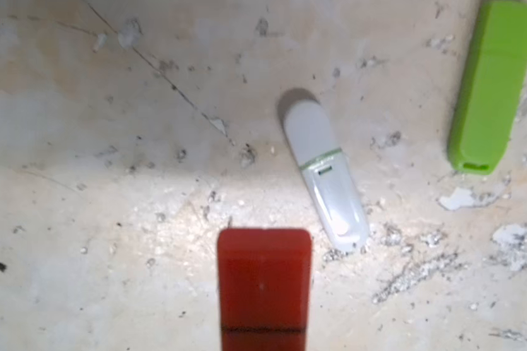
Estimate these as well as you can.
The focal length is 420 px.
Any idea how wide the green flash drive near (498, 55) is?

21 mm

need distance the green flash drive near (498, 55) to the red flash drive near (262, 255)

123 mm

For the red flash drive near (262, 255) and the green flash drive near (498, 55), which is farther from the camera?

the green flash drive

